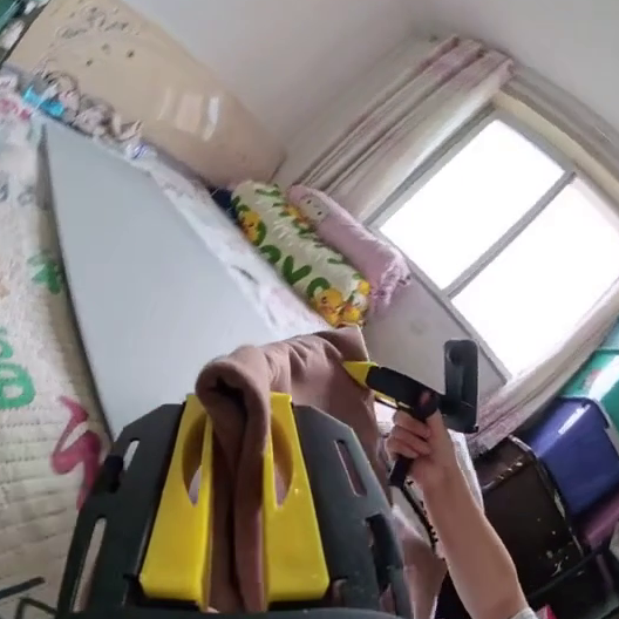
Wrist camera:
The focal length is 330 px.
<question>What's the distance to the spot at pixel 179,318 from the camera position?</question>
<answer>53 cm, roughly.</answer>
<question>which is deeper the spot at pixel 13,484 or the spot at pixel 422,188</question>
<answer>the spot at pixel 422,188</answer>
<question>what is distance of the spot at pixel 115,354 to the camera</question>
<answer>I'd estimate 33 cm.</answer>
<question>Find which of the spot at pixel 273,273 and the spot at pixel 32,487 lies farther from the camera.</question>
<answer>The spot at pixel 273,273, by depth.</answer>
